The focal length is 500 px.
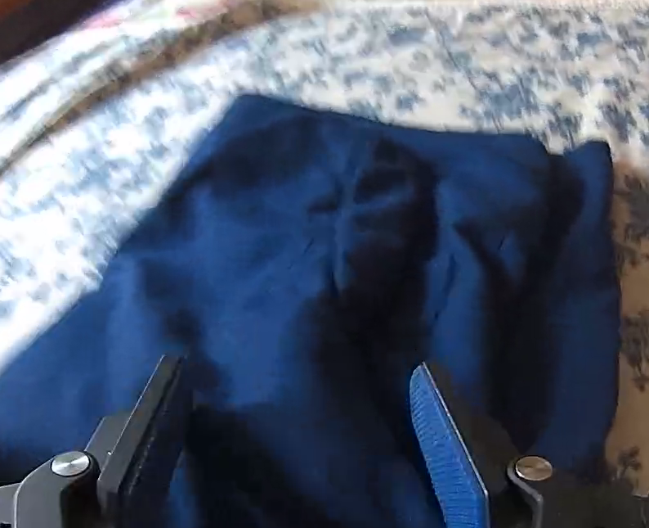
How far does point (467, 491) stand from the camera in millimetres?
76

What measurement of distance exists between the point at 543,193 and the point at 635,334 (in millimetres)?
89

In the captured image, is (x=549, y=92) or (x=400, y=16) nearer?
(x=549, y=92)

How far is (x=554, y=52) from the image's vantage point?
1.520 ft

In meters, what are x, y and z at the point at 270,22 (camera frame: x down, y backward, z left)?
(-0.345, -0.661, 0.076)

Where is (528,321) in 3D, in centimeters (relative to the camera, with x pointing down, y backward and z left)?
(2.5, -20.3, -8.8)

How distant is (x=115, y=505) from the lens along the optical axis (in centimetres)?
6.8

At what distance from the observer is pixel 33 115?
22.24 inches

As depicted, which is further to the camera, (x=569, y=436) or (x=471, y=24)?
(x=471, y=24)

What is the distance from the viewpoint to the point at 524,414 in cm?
17.3

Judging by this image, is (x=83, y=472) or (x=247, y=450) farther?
(x=247, y=450)

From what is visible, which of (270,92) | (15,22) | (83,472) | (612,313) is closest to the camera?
(83,472)

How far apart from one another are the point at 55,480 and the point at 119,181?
390 mm

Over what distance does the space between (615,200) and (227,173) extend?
0.252 metres

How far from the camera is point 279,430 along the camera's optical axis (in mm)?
153

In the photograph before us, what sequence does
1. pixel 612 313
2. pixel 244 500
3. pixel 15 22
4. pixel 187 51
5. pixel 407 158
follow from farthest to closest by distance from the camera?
1. pixel 15 22
2. pixel 187 51
3. pixel 407 158
4. pixel 612 313
5. pixel 244 500

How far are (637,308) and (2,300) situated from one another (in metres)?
0.419

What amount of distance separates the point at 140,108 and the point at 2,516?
53.4cm

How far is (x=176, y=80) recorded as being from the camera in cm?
56.4

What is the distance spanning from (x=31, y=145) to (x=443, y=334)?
1.699 feet

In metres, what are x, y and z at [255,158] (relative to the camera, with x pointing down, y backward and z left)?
(-0.062, -0.293, 0.041)

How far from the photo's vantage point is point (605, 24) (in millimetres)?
498

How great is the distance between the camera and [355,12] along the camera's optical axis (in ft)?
2.116
